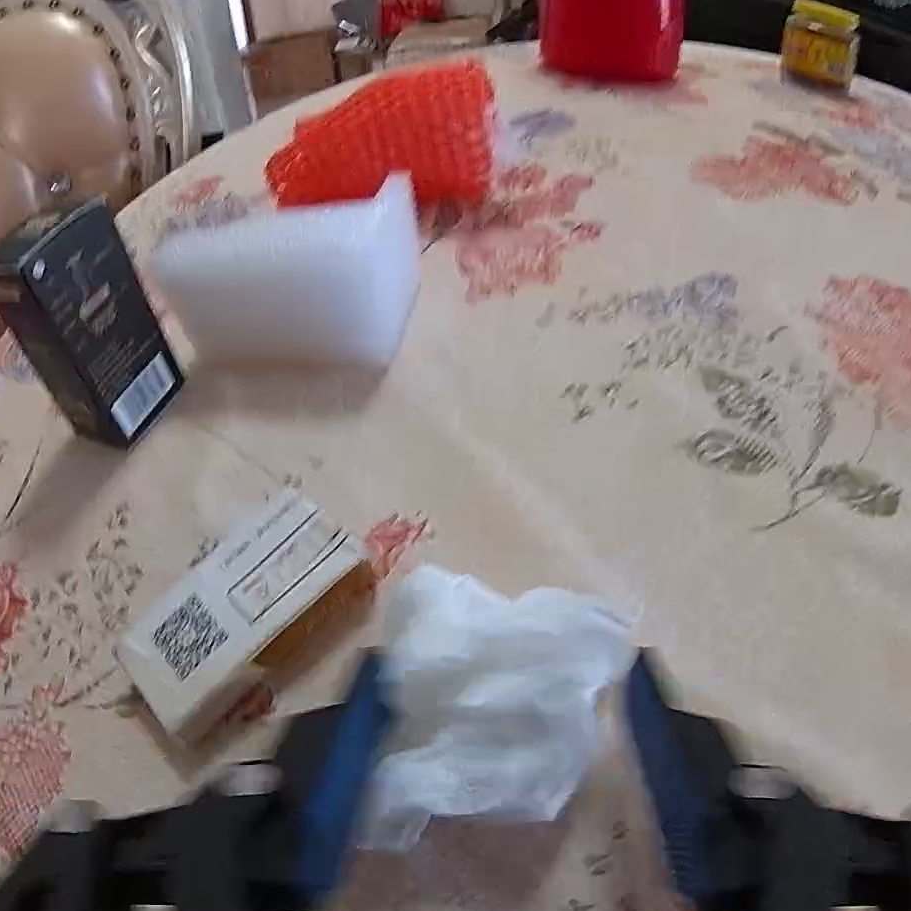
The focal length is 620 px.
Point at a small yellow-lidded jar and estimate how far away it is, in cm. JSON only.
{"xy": [819, 33], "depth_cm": 45.6}
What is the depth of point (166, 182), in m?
0.359
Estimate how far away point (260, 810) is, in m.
0.071
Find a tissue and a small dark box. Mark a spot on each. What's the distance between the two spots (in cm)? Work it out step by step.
Tissue: at (492, 682), depth ≈ 10.6 cm
Small dark box: at (60, 276), depth ≈ 14.0 cm
Offset in the image plane ≈ 16.6 cm
Depth offset = 14.0 - 10.6 = 3.4 cm
Distance = √(offset in the image plane² + depth offset²) = √(16.6² + 3.4²) = 16.9 cm
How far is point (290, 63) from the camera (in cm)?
285.2
